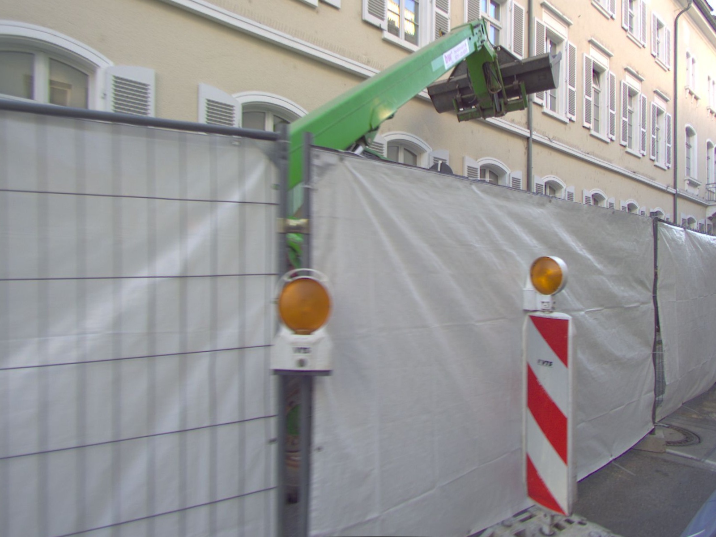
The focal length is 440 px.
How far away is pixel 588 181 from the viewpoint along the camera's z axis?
43.5 ft

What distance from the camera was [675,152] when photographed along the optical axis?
18156mm

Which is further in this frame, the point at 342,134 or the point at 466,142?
the point at 466,142

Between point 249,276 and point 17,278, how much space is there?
71 centimetres

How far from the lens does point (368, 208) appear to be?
171 centimetres

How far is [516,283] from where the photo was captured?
8.34ft

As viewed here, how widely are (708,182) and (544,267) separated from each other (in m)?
25.0

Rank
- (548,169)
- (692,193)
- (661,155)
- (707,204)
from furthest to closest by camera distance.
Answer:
(707,204), (692,193), (661,155), (548,169)

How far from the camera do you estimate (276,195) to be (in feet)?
5.50

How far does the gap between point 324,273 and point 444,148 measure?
0.94m

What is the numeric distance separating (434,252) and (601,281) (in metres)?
1.75

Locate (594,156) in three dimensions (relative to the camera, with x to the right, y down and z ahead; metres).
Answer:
(7.34, -3.33, 13.38)

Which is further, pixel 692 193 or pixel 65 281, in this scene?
pixel 692 193

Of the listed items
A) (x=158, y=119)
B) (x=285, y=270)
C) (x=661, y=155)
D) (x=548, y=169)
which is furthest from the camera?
(x=661, y=155)

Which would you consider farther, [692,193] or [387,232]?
[692,193]

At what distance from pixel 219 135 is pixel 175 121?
14 centimetres

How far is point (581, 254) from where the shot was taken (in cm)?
288

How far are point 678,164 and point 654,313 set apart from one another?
19061 mm

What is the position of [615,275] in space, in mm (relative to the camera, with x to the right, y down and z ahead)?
(1913, 49, 3205)

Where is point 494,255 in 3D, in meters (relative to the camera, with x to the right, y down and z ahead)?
(0.74, -0.07, 2.37)

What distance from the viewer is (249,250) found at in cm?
158

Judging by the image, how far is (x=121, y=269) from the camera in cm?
160

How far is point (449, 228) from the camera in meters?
2.08
